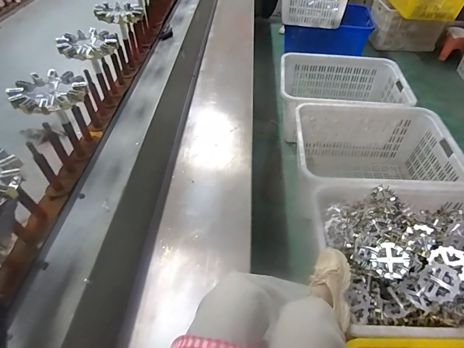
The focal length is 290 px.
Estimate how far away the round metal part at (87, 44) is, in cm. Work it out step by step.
Opposite edges: (56, 47), (118, 39)
Actual size ≈ 15.4 cm
Size in pixels = √((118 − 56)² + (47 − 39)²) = 63 px
Distance from the camera = focal length × actual size / size in pixels = 290 × 15.4 / 63 = 70.9 cm
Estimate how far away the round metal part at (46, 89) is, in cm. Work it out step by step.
Opposite edges: (8, 101), (86, 82)
Actual size ≈ 15.9 cm
Size in pixels = √((86 − 8)² + (101 − 82)²) = 80 px
Distance from the camera = focal length × actual size / size in pixels = 290 × 15.9 / 80 = 57.6 cm
